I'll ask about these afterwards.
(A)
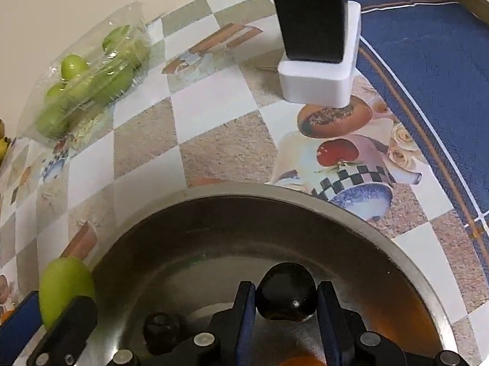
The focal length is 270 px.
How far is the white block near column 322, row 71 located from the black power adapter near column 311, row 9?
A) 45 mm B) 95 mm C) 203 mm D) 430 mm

A)

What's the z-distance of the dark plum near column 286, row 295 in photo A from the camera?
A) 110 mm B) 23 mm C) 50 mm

A)

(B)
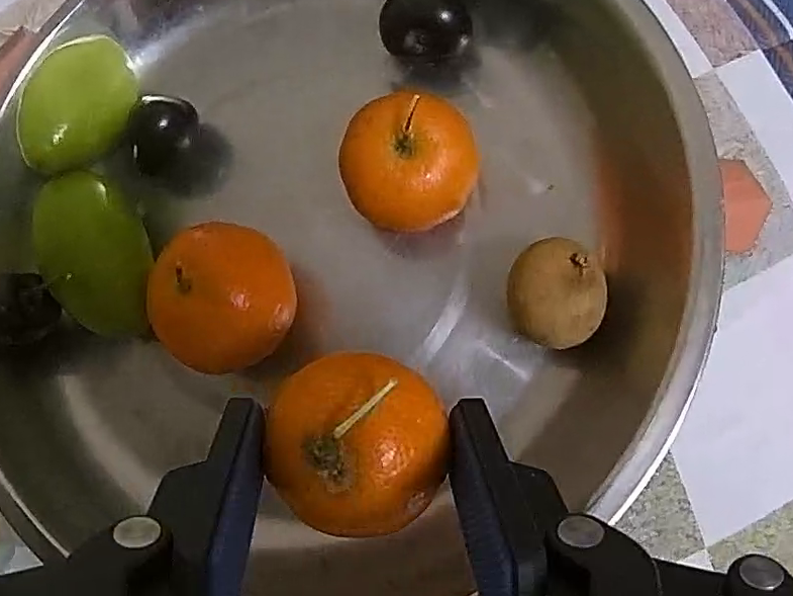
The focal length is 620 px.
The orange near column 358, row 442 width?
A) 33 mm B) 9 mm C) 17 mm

A)

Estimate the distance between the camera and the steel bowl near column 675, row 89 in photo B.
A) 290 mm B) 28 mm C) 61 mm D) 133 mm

D)

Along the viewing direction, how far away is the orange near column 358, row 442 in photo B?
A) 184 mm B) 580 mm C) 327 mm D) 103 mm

D)

